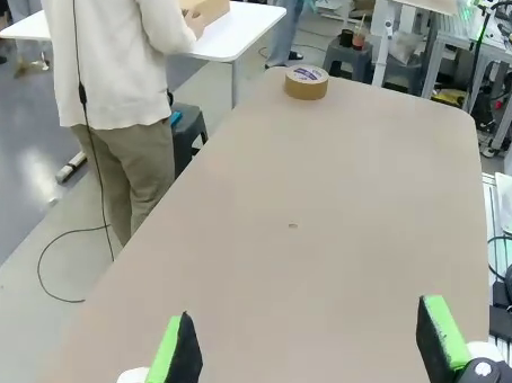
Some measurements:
How far is the box @ (202,0) from me, looking through this camera?
1.310 metres
I'm wondering how far the person @ (118,43) is from the table @ (360,257).
0.734 metres
Of the person @ (118,43) and the table @ (360,257), which is a longer way from the camera?
the person
For the tape roll @ (306,82), is its width over 0.053 metres? Yes or no?
yes
